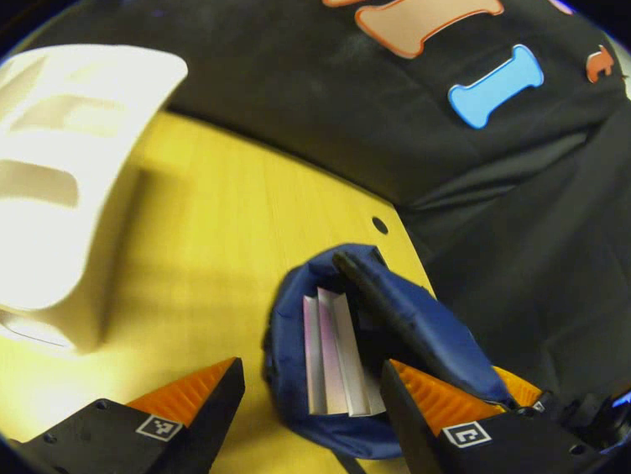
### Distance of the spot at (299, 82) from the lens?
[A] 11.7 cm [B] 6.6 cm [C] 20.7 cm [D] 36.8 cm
[D] 36.8 cm

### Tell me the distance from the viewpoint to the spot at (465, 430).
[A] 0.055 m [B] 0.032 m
[A] 0.055 m

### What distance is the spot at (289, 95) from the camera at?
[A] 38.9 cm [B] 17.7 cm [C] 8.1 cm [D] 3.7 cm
[A] 38.9 cm

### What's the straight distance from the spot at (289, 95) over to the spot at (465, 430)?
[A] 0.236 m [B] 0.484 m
[B] 0.484 m

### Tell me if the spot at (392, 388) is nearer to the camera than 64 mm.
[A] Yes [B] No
[B] No

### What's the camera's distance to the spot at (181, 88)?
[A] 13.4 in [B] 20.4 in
[A] 13.4 in

